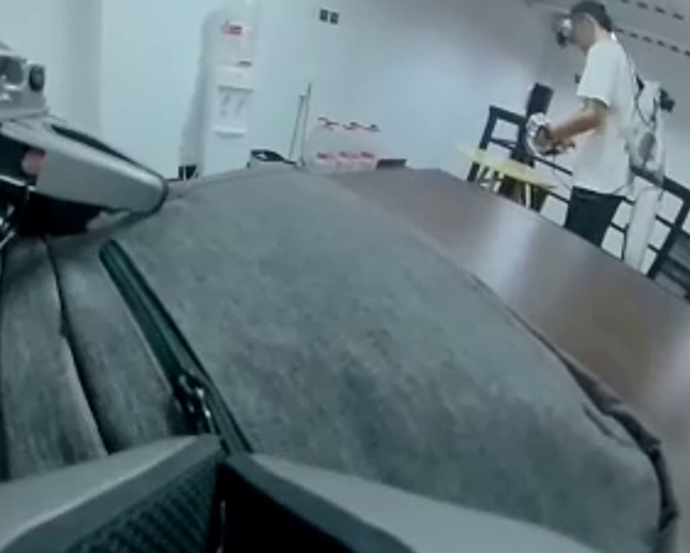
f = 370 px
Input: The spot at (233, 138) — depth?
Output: Estimated at 247.6 cm.
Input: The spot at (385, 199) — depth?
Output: Estimated at 77.4 cm.
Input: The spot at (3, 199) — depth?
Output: Estimated at 17.1 cm.
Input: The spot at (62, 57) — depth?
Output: Estimated at 160.5 cm.
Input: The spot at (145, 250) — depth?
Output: Estimated at 17.7 cm.
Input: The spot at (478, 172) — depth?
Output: Estimated at 294.5 cm.
